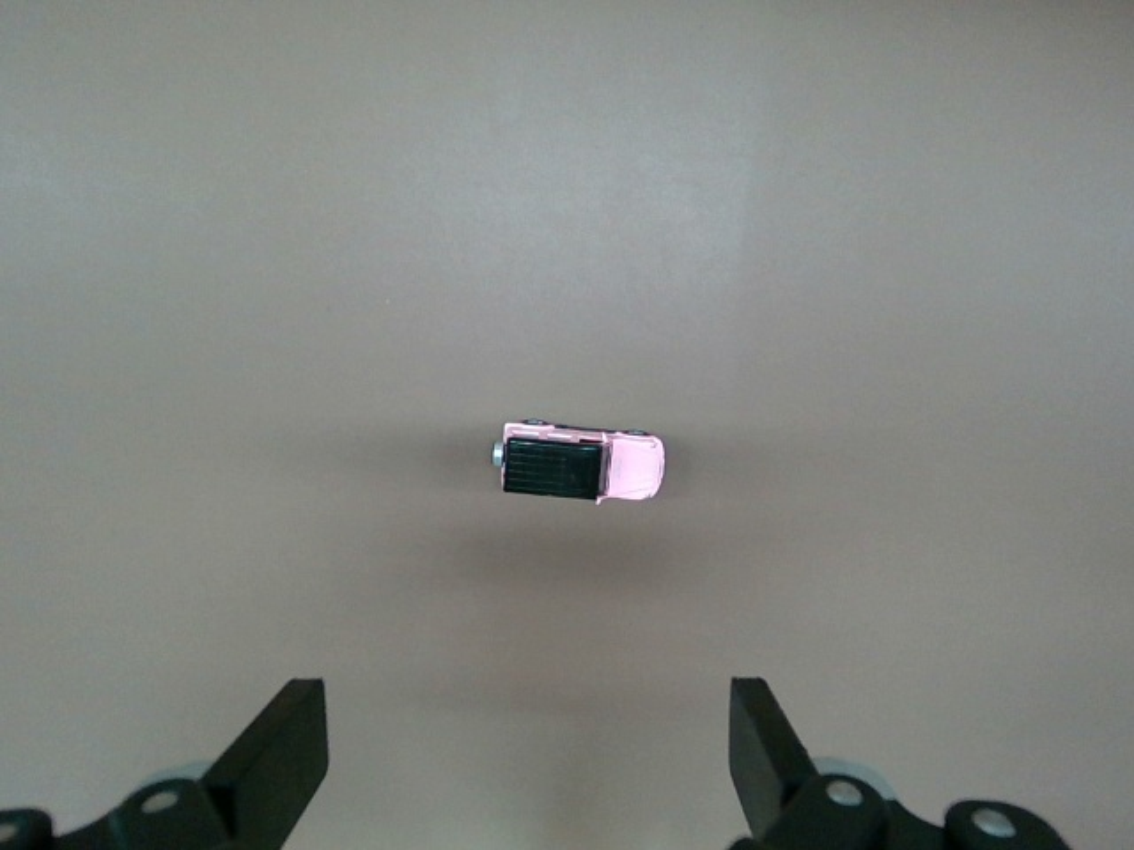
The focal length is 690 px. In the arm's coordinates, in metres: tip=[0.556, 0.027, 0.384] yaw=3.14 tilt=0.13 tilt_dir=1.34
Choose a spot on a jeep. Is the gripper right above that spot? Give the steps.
Jeep: at (582, 466)
Spot straight below the gripper: (574, 405)
Gap right in the picture: about 0.007 m
Gap up in the picture: about -0.024 m
Picture right, in the arm's axes = (cos(yaw), sin(yaw)) = (cos(3.14), sin(3.14)) = (-1.000, 0.002)
Picture up, in the arm's axes = (-sin(yaw), cos(yaw)) = (-0.002, -1.000)
Move = gap right * picture right + gap up * picture up = 0.007 * (-1.000, 0.002) + (-0.024) * (-0.002, -1.000) = (-0.007, 0.024) m
Goal = tip + move = (0.556, 0.027) + (-0.007, 0.024) = (0.549, 0.051) m
Distance to move = sqrt((-0.007)^2 + 0.024^2) = 0.025 m
Lined up (within 0.02 m)? 0.025 >= 0.02, so no
